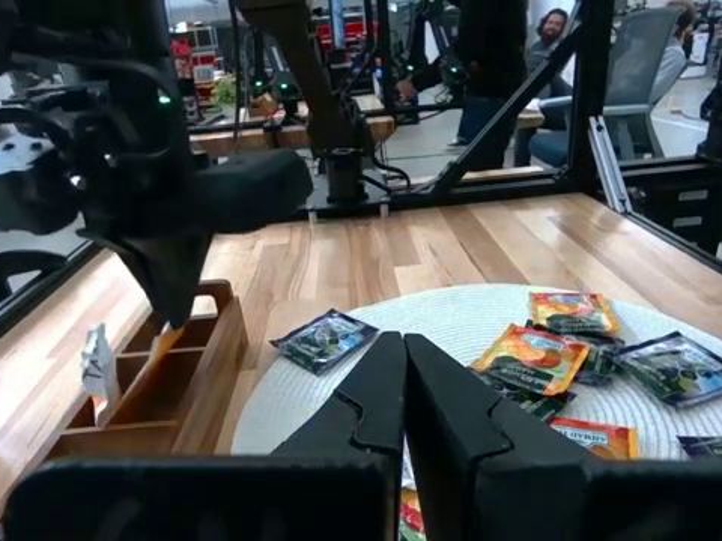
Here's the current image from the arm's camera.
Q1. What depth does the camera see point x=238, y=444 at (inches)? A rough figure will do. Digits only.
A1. 13

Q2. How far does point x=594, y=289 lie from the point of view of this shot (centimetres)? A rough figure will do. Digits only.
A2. 46

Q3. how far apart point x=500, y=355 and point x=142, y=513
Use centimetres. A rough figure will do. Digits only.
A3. 36

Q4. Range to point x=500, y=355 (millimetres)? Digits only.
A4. 367

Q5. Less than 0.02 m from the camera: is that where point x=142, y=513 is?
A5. No

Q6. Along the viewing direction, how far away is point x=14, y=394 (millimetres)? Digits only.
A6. 399

